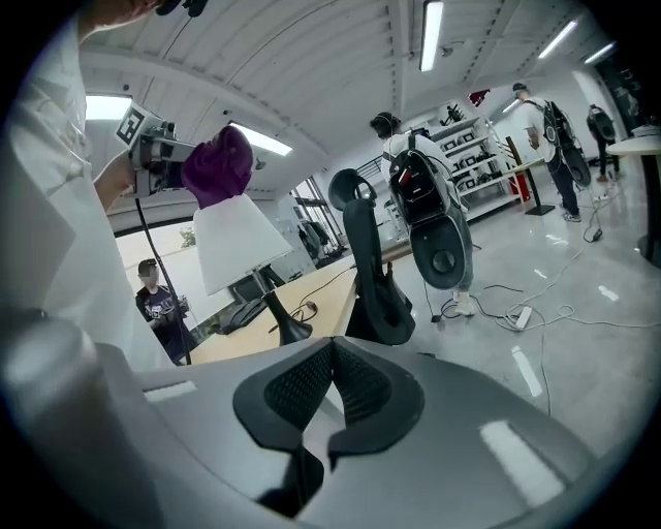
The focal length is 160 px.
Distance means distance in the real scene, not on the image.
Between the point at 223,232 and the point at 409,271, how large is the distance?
2.383 metres

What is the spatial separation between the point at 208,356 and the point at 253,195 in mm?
3800

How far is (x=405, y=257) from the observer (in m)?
2.814

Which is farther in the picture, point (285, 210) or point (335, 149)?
point (285, 210)

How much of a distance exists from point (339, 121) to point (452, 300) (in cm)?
341.3

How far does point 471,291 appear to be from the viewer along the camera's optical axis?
42.57 inches

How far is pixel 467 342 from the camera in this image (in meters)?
0.731

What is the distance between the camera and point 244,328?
0.670 metres

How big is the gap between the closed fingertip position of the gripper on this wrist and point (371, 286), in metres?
0.495

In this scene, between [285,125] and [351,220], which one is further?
[285,125]

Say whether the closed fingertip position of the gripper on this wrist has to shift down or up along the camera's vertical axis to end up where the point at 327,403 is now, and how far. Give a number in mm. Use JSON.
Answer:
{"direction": "down", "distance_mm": 246}

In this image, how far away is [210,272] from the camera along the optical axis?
0.787 ft

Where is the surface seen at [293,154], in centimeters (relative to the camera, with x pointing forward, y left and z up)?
(287.1, 80.9, 224.7)

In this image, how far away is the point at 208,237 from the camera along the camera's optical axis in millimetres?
245

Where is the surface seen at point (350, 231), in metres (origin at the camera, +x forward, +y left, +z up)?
(0.500, -0.060, 0.095)

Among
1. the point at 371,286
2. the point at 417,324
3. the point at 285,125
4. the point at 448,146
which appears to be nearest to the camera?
the point at 371,286

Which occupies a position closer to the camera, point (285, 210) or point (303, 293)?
point (303, 293)

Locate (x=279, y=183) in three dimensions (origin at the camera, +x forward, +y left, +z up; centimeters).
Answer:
(379.8, 140.9, 207.0)

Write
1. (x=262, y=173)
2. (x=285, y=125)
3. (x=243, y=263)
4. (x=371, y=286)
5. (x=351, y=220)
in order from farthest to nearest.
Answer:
1. (x=262, y=173)
2. (x=285, y=125)
3. (x=371, y=286)
4. (x=351, y=220)
5. (x=243, y=263)

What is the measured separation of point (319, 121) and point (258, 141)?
1302 millimetres

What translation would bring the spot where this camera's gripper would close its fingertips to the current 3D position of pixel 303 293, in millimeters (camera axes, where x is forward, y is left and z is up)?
(662, 140, -113)

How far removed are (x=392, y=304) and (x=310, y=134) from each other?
3.249 metres

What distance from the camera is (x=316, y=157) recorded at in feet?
11.136

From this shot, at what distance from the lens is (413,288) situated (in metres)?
1.692

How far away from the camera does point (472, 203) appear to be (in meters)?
2.548

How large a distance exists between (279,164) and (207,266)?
358.5cm

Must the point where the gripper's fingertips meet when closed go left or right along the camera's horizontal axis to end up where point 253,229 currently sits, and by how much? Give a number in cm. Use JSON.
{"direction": "left", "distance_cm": 13.8}
